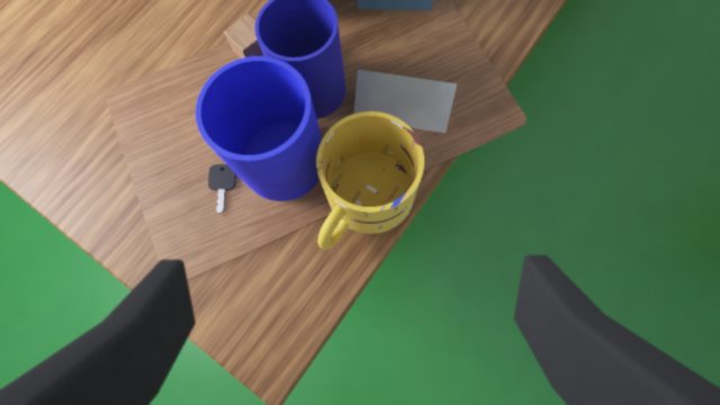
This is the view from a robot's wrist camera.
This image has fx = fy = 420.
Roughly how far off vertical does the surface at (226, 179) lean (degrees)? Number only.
90
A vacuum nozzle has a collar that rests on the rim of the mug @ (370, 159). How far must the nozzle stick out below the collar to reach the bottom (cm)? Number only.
7.5
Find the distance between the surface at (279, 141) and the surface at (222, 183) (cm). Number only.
7.1
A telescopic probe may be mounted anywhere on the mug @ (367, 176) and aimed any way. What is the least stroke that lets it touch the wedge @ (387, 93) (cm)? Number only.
3.2
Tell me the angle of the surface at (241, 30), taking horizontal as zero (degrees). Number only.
0
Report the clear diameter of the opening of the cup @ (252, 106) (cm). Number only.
8.0
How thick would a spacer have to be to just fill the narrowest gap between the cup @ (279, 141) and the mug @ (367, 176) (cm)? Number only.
0.8
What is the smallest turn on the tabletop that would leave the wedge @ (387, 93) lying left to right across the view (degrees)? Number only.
11
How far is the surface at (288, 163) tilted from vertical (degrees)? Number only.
0
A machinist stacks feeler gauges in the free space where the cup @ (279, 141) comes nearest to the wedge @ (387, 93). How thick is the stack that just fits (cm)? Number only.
4.1
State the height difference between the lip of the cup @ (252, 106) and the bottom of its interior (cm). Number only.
10.5
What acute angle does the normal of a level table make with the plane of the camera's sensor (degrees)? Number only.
74
